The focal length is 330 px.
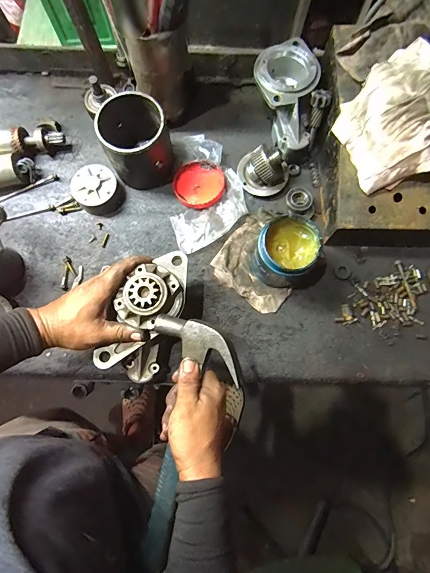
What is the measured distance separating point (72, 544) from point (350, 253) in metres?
0.54

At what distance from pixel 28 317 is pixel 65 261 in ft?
0.56

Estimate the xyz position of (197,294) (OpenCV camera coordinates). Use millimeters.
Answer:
(-29, 13, 557)

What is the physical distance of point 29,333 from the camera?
1.316 feet

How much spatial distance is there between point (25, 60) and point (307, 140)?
0.57 m

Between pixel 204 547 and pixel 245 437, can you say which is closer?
pixel 204 547

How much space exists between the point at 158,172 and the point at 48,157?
217 millimetres

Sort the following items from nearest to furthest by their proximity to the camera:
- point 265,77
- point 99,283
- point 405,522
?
point 99,283 → point 265,77 → point 405,522

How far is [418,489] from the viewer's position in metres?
1.25

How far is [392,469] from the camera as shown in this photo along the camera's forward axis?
1.24 m

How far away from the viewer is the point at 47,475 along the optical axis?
0.34 meters

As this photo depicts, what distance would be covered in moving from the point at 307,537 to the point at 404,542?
0.39 m

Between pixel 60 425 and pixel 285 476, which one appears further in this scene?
pixel 285 476

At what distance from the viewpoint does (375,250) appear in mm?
566

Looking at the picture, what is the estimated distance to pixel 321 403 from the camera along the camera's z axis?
1.32 metres

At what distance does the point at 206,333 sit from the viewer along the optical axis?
0.41 m

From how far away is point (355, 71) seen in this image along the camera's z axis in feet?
1.66

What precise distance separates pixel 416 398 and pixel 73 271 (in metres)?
1.35

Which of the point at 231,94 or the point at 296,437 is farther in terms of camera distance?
the point at 296,437

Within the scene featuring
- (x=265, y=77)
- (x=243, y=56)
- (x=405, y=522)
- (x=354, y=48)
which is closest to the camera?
(x=354, y=48)

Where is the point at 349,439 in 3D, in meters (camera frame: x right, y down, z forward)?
(0.531, 0.605, 1.284)

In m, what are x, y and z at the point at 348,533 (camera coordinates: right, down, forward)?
(0.506, 0.933, 1.227)

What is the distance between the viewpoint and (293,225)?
0.49m
